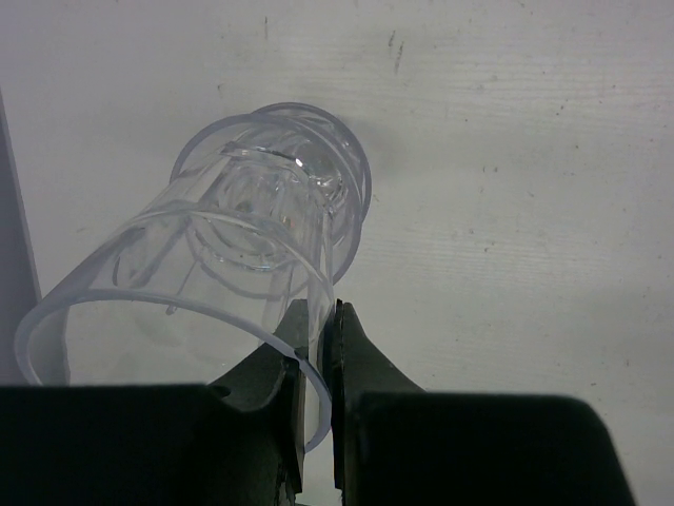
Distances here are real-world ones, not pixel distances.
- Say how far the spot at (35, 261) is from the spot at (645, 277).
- 20.1 in.
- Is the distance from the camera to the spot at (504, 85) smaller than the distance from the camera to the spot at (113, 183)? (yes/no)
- Yes.
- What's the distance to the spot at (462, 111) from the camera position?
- 10.9 in.
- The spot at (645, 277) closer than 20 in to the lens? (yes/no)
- Yes.
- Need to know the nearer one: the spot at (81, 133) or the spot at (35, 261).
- The spot at (81, 133).
